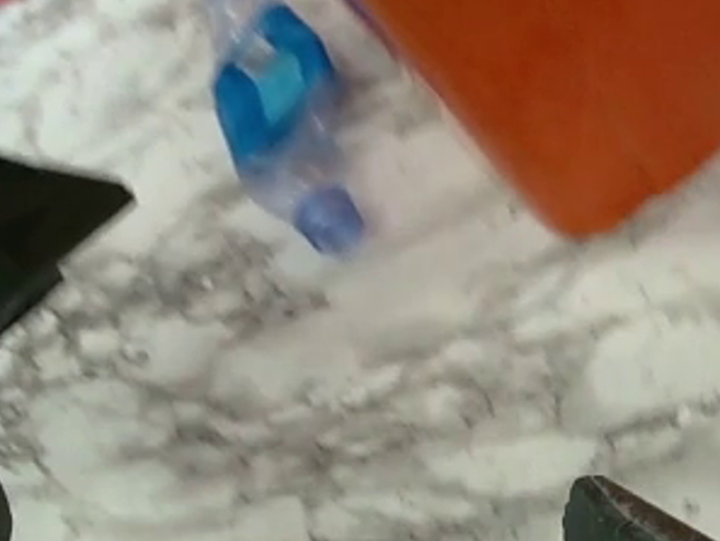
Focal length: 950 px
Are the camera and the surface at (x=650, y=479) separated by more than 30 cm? yes
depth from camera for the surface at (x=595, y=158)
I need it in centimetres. I'd estimate 39.1 cm.
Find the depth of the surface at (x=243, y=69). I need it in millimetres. 567 mm.
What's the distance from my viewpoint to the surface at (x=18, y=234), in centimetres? About 35.5 cm.
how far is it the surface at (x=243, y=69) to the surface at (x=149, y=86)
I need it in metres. Estimated: 0.127 m.
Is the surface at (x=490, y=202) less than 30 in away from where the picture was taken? yes
